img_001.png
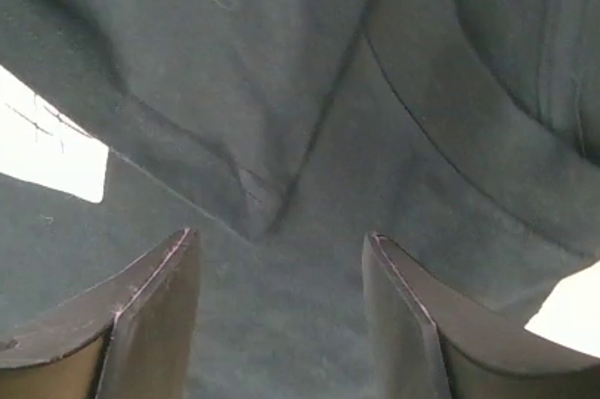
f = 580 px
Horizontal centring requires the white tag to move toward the right.
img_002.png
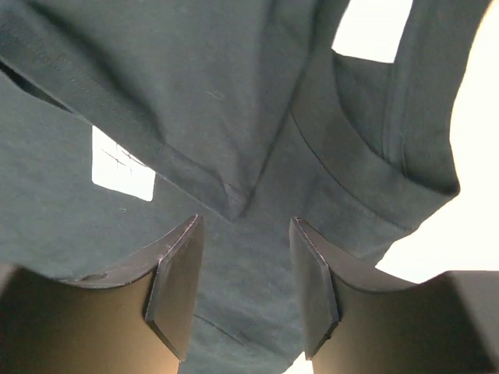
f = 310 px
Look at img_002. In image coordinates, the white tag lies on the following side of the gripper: left.
